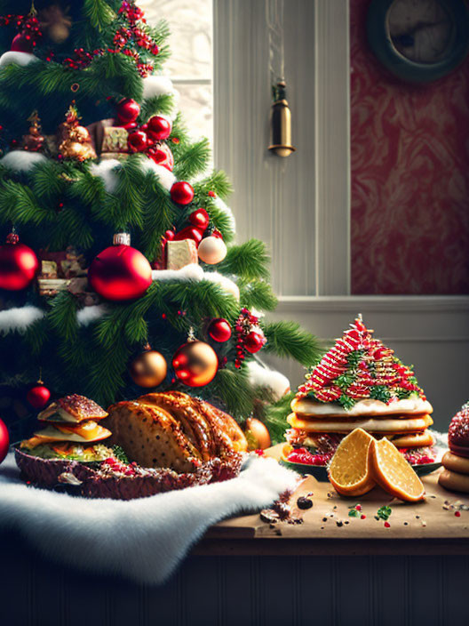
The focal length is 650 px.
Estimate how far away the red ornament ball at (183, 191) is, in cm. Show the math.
Endpoints: (169, 193), (194, 193)
Actual size ≈ 7.7 cm
Size in the image = 194 − 169 = 25 px
Distance = focal length × actual size ÷ size in the image = 650 × 7.7 ÷ 25 = 200.2 cm
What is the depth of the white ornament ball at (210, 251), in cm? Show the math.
Endpoints: (212, 234), (212, 265)
Actual size ≈ 9.6 cm
Size in the image = 265 − 234 = 31 px
Distance = focal length × actual size ÷ size in the image = 650 × 9.6 ÷ 31 = 201.3 cm
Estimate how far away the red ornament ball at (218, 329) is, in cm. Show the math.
Endpoints: (219, 318), (219, 343)
Actual size ≈ 7.6 cm
Size in the image = 343 − 318 = 25 px
Distance = focal length × actual size ÷ size in the image = 650 × 7.6 ÷ 25 = 197.6 cm
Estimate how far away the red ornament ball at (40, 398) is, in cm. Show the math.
Endpoints: (30, 405), (47, 387)
Actual size ≈ 6.9 cm
Size in the image = √((47 − 30)² + (405 − 387)²) = 25 px
Distance = focal length × actual size ÷ size in the image = 650 × 6.9 ÷ 25 = 179.4 cm
